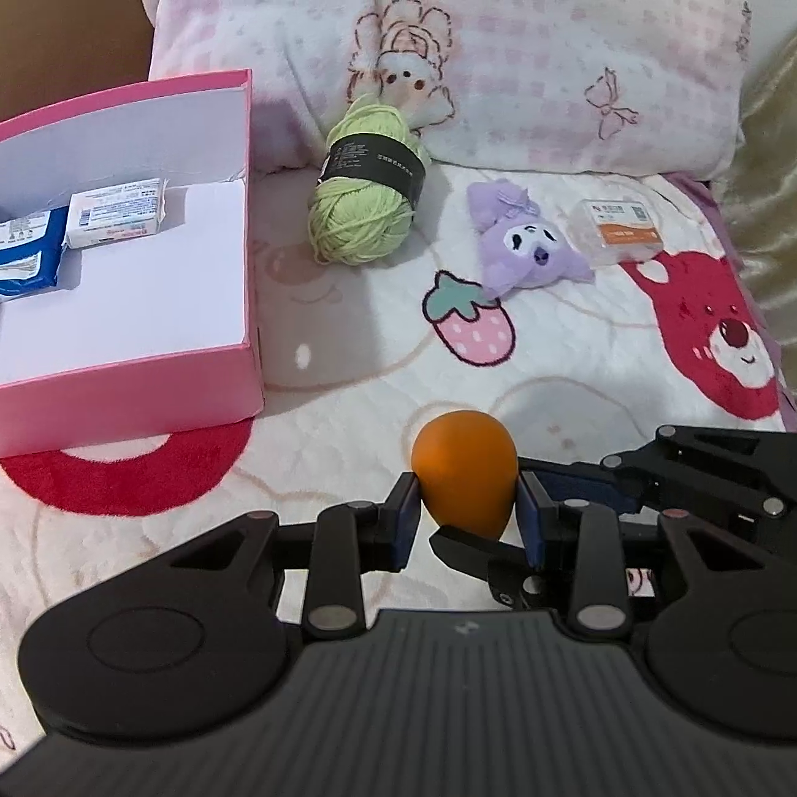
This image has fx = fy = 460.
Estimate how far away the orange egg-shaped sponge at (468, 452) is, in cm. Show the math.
Real size ≈ 4.1 cm
Opposite edges: (449, 526), (479, 411)
Apparent size = √((479 − 449)² + (526 − 411)²) = 119 px
Distance from the camera = focal length × real size ÷ apparent size = 460 × 4.1 ÷ 119 = 15.8 cm
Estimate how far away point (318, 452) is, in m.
0.270
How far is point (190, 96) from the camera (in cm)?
22.1
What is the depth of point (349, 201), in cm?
27.3
